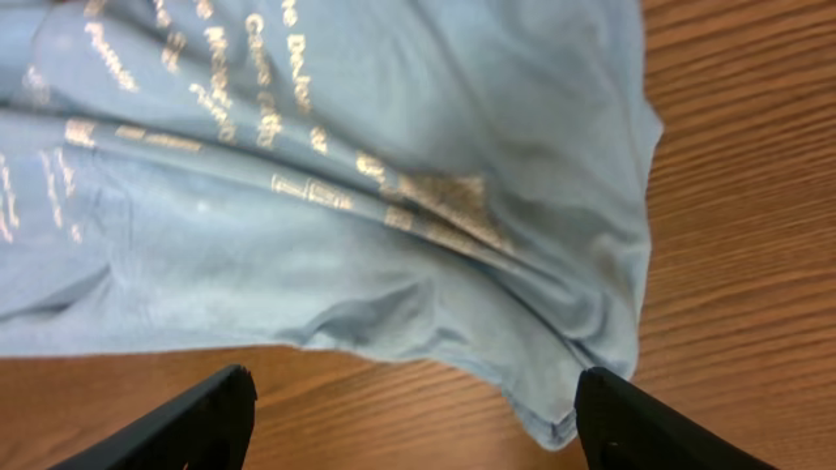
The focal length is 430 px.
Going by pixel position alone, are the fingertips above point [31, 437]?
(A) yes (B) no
(A) yes
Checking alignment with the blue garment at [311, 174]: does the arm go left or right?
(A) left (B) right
(A) left
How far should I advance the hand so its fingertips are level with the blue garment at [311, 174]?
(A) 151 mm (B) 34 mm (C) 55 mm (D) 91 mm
(A) 151 mm
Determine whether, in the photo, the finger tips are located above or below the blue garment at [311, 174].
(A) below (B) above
(A) below
